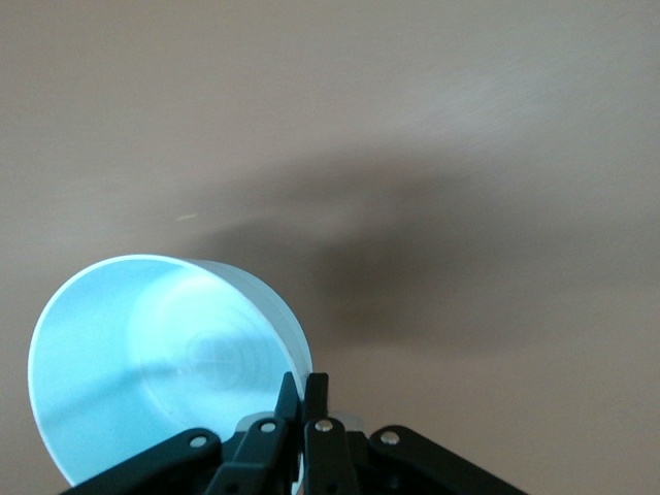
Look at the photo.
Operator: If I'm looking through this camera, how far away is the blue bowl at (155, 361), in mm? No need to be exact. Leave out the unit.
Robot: 183
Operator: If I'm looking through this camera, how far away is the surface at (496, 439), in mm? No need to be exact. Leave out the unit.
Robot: 276
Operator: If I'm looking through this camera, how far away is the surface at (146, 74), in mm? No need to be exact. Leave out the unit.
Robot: 270
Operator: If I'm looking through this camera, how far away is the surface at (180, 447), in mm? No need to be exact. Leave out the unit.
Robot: 107
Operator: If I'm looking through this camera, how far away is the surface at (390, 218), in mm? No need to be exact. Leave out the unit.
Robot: 256
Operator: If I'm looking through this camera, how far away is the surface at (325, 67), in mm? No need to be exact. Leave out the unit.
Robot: 244
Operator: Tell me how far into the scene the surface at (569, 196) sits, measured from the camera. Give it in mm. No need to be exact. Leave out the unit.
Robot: 230
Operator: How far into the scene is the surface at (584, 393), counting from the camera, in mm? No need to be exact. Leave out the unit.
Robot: 255
